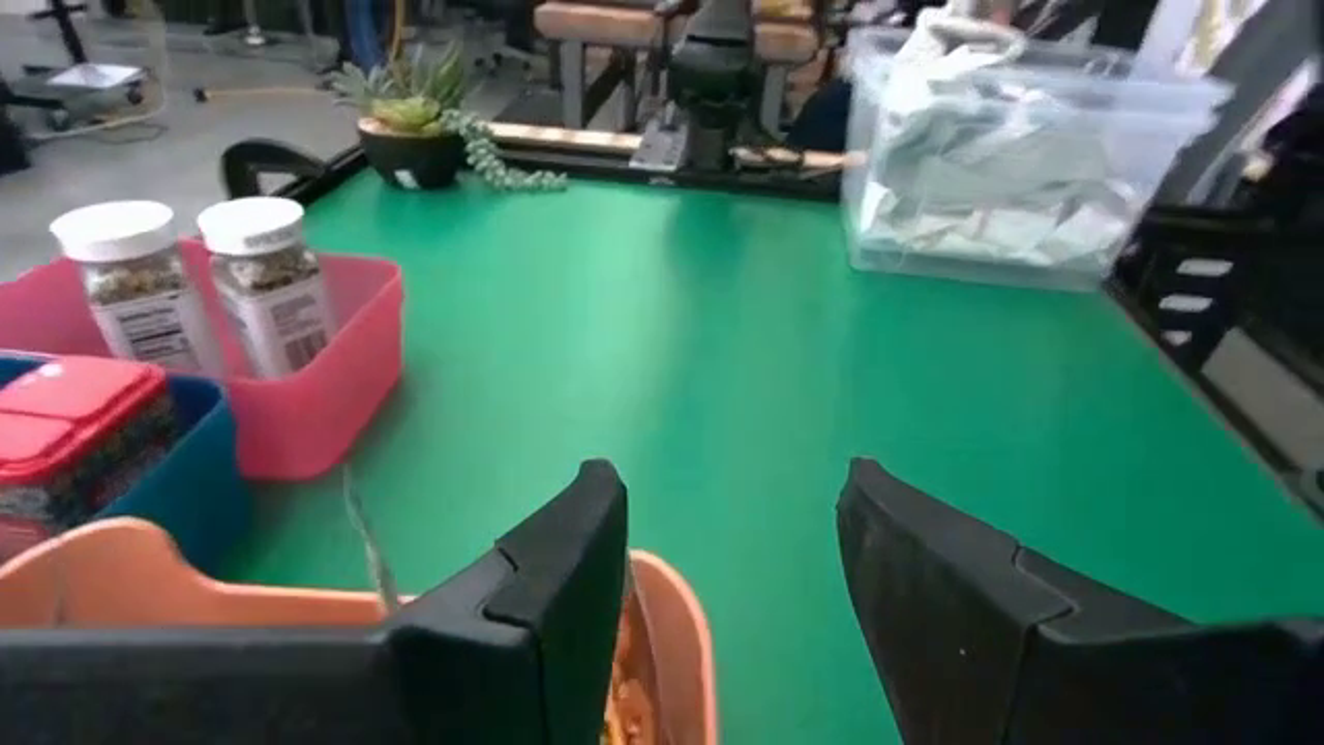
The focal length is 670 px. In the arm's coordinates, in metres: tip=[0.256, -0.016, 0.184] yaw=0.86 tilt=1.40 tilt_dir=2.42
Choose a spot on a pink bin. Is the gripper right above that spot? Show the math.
Pink bin: pixel (340, 354)
Spot straight below the gripper: below the image
Offset right in the image ≈ -0.171 m
Offset up in the image ≈ 0.213 m
Image right, in the arm's axes = (cos(yaw), sin(yaw)) = (cos(0.86), sin(0.86)) = (0.652, 0.758)
Image up, in the arm's axes = (-sin(yaw), cos(yaw)) = (-0.758, 0.652)
Move = offset right × image right + offset up × image up = -0.171 × (0.652, 0.758) + 0.213 × (-0.758, 0.652) = (-0.273, 0.009) m
Target = tip + move = (0.256, -0.016) + (-0.273, 0.009) = (-0.017, -0.007) m
Distance to move = √((-0.273)² + 0.009²) = 0.273 m
Lined up (within 0.02 m)? 0.273 ≥ 0.02, so no
